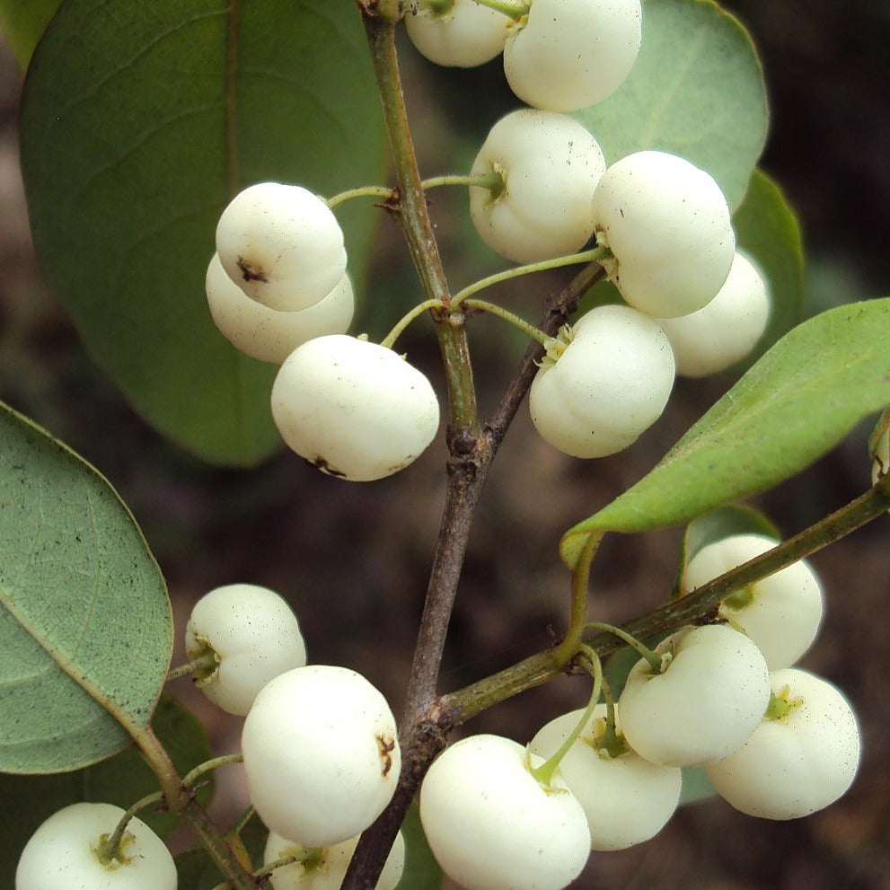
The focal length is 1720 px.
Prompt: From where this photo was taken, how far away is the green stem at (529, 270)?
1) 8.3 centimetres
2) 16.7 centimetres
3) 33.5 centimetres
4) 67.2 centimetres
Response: 1) 8.3 centimetres

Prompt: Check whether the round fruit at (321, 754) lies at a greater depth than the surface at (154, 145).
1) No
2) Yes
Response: 1) No

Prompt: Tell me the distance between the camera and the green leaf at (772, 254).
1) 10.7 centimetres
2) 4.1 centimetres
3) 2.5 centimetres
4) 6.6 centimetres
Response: 1) 10.7 centimetres

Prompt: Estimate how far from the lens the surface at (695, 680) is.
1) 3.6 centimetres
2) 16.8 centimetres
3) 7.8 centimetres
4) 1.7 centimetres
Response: 3) 7.8 centimetres

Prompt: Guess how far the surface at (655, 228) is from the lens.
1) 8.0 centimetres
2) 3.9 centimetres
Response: 1) 8.0 centimetres

